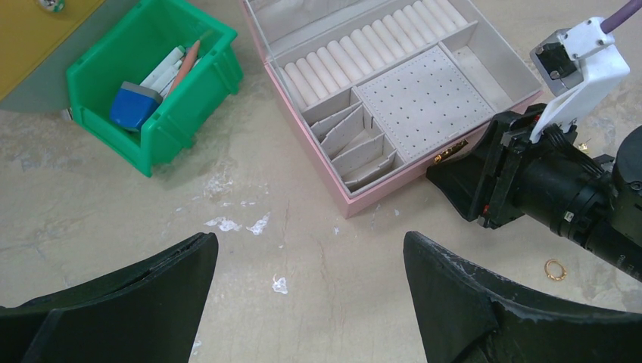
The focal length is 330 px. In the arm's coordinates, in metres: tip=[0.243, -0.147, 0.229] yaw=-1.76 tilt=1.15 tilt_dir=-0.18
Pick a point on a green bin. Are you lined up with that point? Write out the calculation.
Green bin: pixel (163, 24)
Going straight down, the gripper lands at: (322, 270)
Offset right in the image ≈ -0.192 m
Offset up in the image ≈ 0.284 m
Image right, in the arm's axes = (cos(yaw), sin(yaw)) = (cos(-1.76), sin(-1.76)) = (-0.188, -0.982)
Image up, in the arm's axes = (-sin(yaw), cos(yaw)) = (0.982, -0.188)
Move = offset right · image right + offset up · image up = -0.192 · (-0.188, -0.982) + 0.284 · (0.982, -0.188) = (0.315, 0.135) m
New position = tip + move = (0.243, -0.147) + (0.315, 0.135) = (0.558, -0.012) m
Length of the move = √(0.315² + 0.135²) = 0.343 m
Lined up (within 0.02 m)? 0.343 ≥ 0.02, so no
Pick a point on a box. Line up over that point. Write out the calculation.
Box: pixel (413, 98)
Going straight down, the gripper lands at: (322, 270)
Offset right in the image ≈ 0.093 m
Offset up in the image ≈ 0.161 m
Image right, in the arm's axes = (cos(yaw), sin(yaw)) = (cos(-1.76), sin(-1.76)) = (-0.188, -0.982)
Image up, in the arm's axes = (-sin(yaw), cos(yaw)) = (0.982, -0.188)
Move = offset right · image right + offset up · image up = 0.093 · (-0.188, -0.982) + 0.161 · (0.982, -0.188) = (0.141, -0.122) m
New position = tip + move = (0.243, -0.147) + (0.141, -0.122) = (0.384, -0.269) m
Length of the move = √(0.141² + (-0.122)²) = 0.186 m
Already lined up (within 0.02 m)? 0.186 ≥ 0.02, so no
